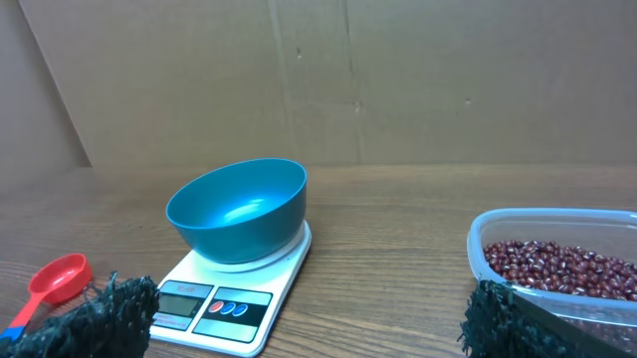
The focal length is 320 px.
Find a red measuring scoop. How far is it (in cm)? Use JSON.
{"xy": [61, 279], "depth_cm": 42.8}
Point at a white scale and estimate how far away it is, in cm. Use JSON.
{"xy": [222, 298], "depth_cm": 33.9}
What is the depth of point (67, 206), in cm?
70.2
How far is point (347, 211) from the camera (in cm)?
50.0
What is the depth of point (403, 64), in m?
0.549
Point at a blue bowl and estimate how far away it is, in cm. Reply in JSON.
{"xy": [235, 213], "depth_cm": 45.6}
